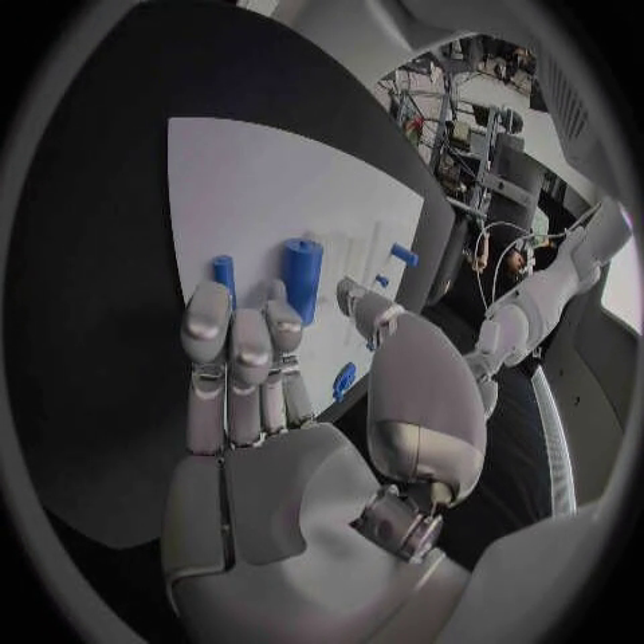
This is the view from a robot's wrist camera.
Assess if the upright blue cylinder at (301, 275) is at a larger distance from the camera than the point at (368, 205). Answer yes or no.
No.
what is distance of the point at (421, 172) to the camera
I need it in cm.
Maybe 25 centimeters.
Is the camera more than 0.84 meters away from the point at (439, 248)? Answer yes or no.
No.
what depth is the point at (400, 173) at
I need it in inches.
Depth: 8 inches.
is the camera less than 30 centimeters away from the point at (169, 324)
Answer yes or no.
Yes.
